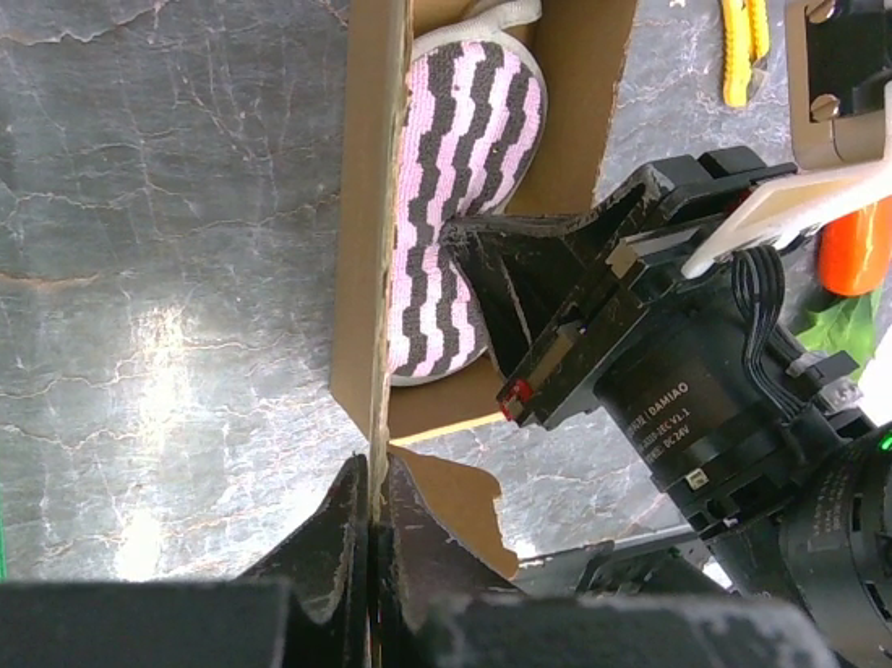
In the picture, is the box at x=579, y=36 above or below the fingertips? above
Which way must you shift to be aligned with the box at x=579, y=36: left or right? right
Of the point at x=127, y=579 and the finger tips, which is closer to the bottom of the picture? the point at x=127, y=579
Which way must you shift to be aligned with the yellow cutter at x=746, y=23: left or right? right
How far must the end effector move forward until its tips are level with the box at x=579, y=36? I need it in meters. approx. 0.19 meters
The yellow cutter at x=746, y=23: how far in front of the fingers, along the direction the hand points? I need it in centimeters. approx. 27 centimeters
